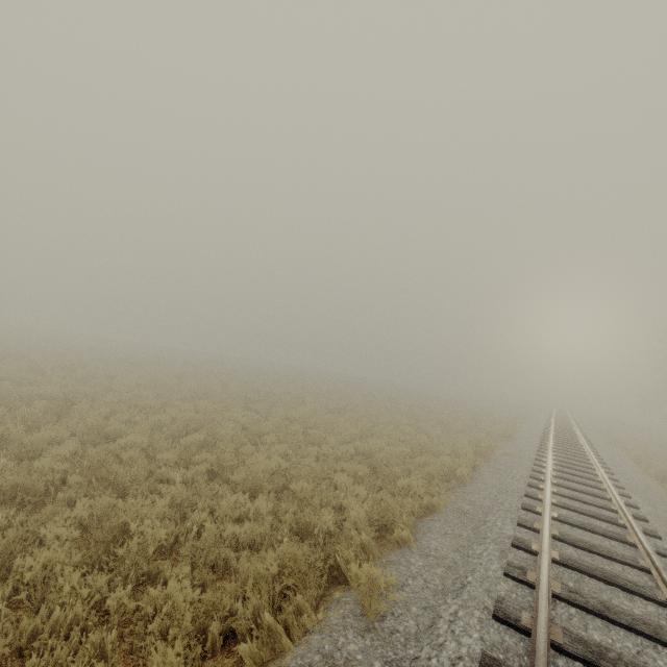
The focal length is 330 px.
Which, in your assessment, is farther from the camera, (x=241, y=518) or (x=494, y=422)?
(x=494, y=422)

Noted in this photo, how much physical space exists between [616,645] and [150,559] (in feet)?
18.7

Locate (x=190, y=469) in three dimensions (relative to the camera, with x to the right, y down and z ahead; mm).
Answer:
(-3260, 3094, 7586)

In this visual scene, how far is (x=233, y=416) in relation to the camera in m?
13.0

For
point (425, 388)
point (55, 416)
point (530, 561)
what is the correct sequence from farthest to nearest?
point (425, 388), point (55, 416), point (530, 561)

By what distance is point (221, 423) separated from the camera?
11.7m

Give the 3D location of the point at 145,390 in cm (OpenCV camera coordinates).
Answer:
(-896, 271, 1589)

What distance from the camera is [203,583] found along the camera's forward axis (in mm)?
4660

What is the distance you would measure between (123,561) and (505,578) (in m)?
5.22

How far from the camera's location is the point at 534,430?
2247 cm

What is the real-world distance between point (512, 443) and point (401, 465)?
9328 millimetres

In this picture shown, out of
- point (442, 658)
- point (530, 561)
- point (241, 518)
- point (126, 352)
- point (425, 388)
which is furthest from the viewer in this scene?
point (425, 388)

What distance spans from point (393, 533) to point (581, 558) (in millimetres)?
3127

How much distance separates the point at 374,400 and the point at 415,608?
2181 cm

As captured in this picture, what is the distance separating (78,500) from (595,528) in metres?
9.82

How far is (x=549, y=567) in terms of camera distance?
503 centimetres

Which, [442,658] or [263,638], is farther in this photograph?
[263,638]

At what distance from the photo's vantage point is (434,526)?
6273mm

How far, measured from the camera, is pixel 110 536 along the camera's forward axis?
181 inches

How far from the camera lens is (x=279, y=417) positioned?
47.6 feet

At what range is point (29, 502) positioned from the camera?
224 inches

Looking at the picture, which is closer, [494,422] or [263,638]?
[263,638]
